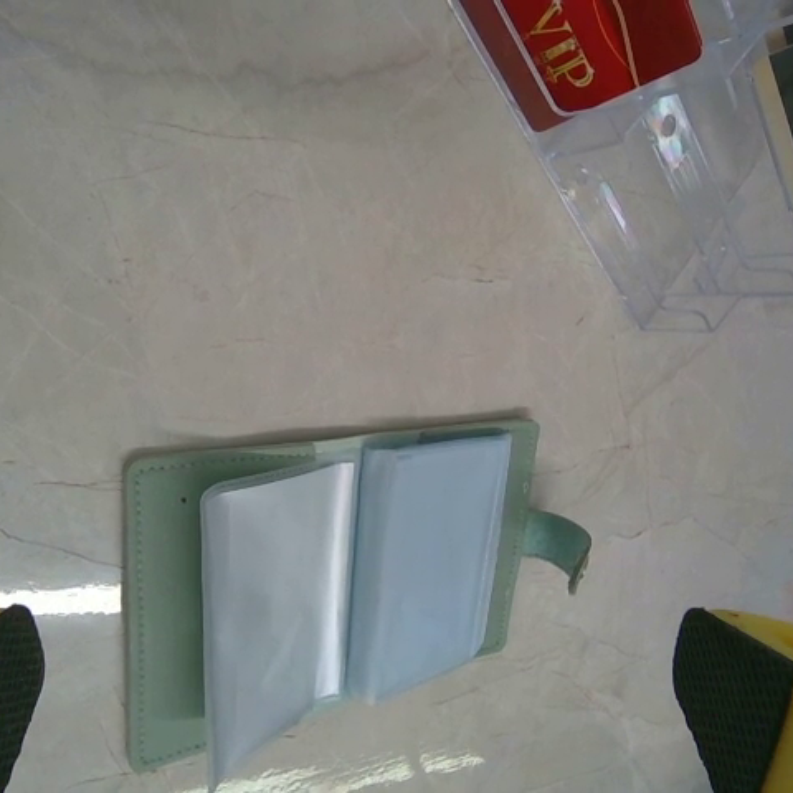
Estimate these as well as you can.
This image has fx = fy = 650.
(1) to get to the red VIP card @ (597, 40), which way does the gripper go and how far on each axis
Use millimeters. Tell me briefly.
Solution: About 73 millimeters right, 84 millimeters up and 152 millimeters forward.
